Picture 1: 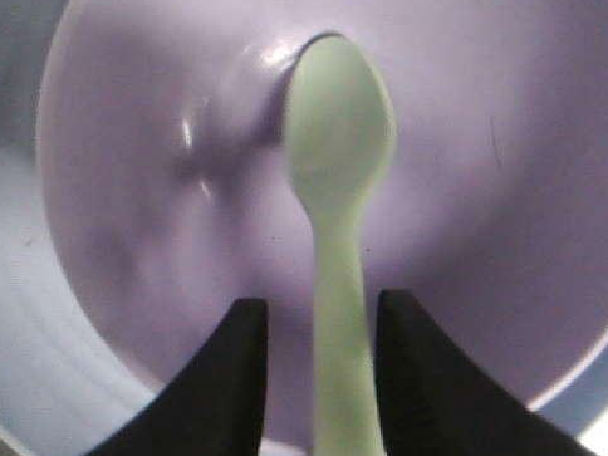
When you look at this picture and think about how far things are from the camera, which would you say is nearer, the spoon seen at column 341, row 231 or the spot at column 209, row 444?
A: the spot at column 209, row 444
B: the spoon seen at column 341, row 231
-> A: the spot at column 209, row 444
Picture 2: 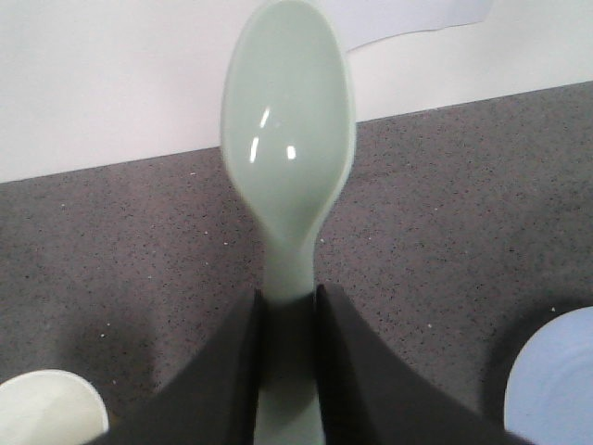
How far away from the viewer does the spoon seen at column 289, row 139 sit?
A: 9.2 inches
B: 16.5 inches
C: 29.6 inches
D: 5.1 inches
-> D: 5.1 inches
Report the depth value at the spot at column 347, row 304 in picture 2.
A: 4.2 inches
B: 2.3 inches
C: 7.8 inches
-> A: 4.2 inches
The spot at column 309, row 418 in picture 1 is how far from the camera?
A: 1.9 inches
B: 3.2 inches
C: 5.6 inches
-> C: 5.6 inches
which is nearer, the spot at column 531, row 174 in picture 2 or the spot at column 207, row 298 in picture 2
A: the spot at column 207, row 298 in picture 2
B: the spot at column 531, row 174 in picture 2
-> A: the spot at column 207, row 298 in picture 2
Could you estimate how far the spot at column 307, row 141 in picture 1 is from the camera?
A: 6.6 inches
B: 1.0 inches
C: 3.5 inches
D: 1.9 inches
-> A: 6.6 inches
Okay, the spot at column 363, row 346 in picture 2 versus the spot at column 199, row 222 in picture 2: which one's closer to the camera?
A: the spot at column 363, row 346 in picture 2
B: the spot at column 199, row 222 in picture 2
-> A: the spot at column 363, row 346 in picture 2
